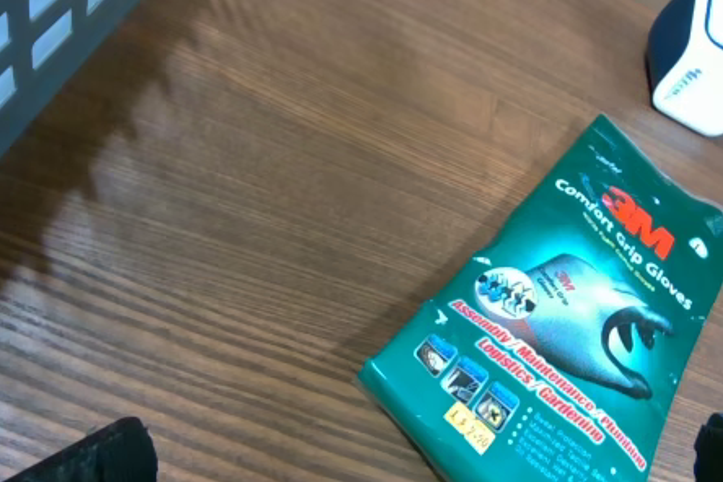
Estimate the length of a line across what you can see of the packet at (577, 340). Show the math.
Real span ≈ 12.8 cm
Opposite edges: (482, 249), (663, 421)
Span in pixels = √((663 - 482)² + (421 - 249)²) = 250 px
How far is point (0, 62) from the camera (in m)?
0.166
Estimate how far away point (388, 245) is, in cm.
27.9
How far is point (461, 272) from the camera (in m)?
0.258
